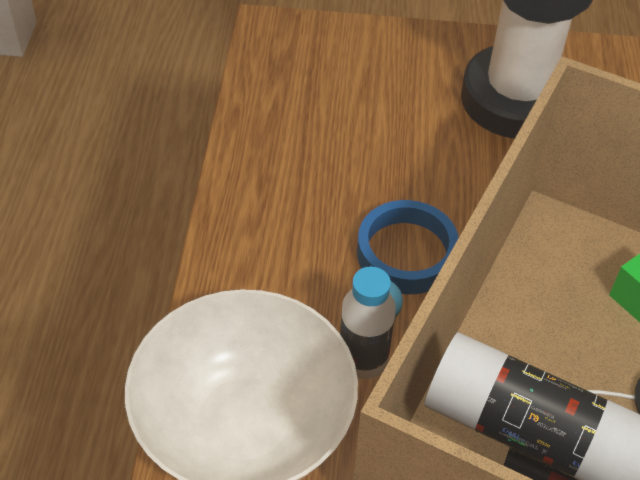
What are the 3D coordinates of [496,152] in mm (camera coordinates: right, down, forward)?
(183, -91, 1065)

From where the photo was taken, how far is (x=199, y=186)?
1.03m

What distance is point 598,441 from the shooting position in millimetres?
699

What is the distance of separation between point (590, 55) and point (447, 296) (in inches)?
19.75

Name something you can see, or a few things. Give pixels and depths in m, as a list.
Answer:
- bowl [241, 388]: 0.882 m

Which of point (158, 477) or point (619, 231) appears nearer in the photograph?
point (158, 477)

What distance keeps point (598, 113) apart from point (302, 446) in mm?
394

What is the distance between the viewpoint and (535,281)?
3.151 ft

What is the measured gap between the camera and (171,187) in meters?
1.96

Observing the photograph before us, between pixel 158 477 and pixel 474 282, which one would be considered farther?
pixel 474 282

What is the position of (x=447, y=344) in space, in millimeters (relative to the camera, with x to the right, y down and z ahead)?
(111, 91, 893)

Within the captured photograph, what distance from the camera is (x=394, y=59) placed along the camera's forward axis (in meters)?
1.15

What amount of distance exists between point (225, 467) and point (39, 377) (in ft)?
3.11

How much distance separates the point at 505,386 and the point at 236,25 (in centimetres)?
62.0

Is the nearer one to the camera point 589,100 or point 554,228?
point 589,100

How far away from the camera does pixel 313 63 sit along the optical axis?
114.2 cm

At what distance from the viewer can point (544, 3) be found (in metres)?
0.95

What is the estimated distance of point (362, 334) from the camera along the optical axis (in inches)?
33.06
